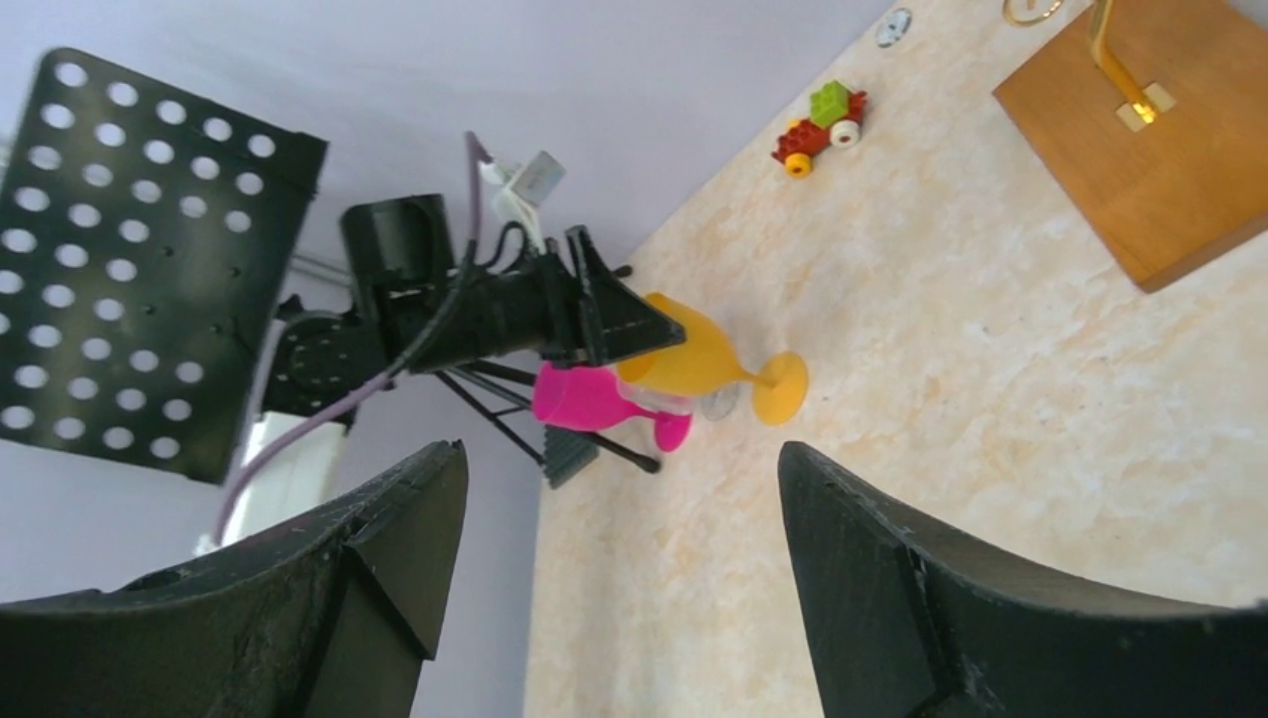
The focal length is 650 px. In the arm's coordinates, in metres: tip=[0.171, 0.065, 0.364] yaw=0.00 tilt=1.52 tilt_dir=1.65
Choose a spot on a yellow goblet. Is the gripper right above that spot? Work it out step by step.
Yellow goblet: pixel (688, 370)
Spot straight below the gripper: (1228, 643)
Gap right in the picture ≈ -0.236 m
Gap up in the picture ≈ 0.245 m
Picture right, in the arm's axes = (cos(yaw), sin(yaw)) = (cos(0.00), sin(0.00)) = (1.000, 0.000)
Picture up, in the arm's axes = (-sin(yaw), cos(yaw)) = (0.000, 1.000)
Move = gap right × picture right + gap up × picture up = -0.236 × (1.000, 0.000) + 0.245 × (0.000, 1.000) = (-0.236, 0.245) m
Target = tip + move = (0.171, 0.065) + (-0.236, 0.245) = (-0.065, 0.310) m
Length of the move = √((-0.236)² + 0.245²) = 0.340 m
Lined up (within 0.02 m)? 0.340 ≥ 0.02, so no
